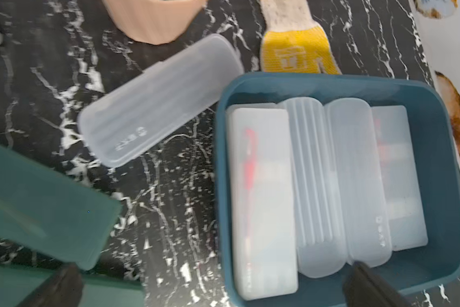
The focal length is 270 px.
Question: Along the approach axis, how far is the whole yellow glove seen at 296,46 ahead of the jaws? Roughly is fine.
Answer: approximately 358 mm

Question: Sideways adjustment for the whole yellow glove seen at 296,46? Roughly is fine.
Answer: right by 123 mm

Question: The plant pot seen at 152,20: how do the jaws need to move on all three axes to get there? Roughly is fine.
Answer: left by 65 mm, up by 49 mm, forward by 232 mm

Question: Tell me whether the teal storage box seen at 420,268 sits left of the fingers. Reply YES or NO.
Answer: NO

